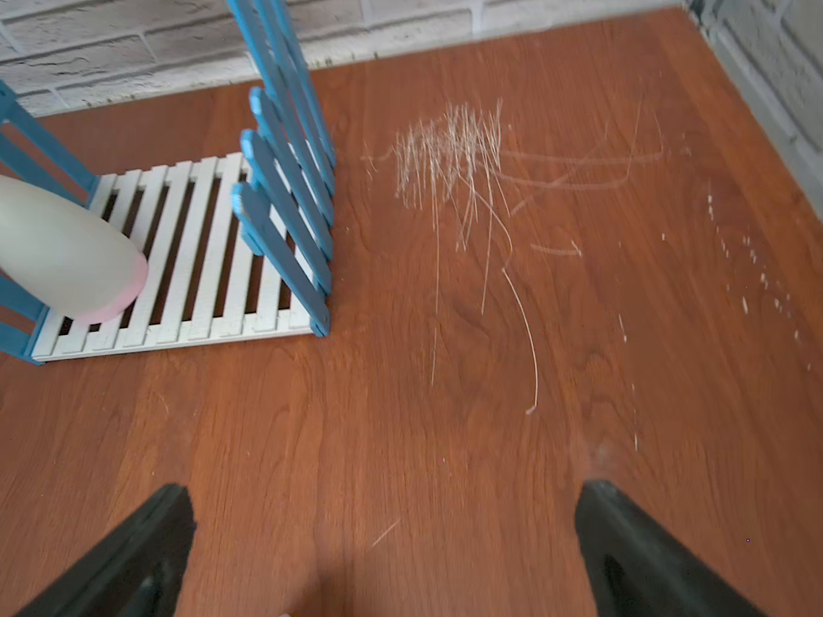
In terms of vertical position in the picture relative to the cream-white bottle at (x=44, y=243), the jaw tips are further down.
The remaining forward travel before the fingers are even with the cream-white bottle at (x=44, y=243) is 24 cm.
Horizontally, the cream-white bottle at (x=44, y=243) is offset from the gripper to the left.
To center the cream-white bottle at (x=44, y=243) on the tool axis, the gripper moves 28 cm left and 4 cm down.
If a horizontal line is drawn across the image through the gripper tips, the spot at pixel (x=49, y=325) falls above it.
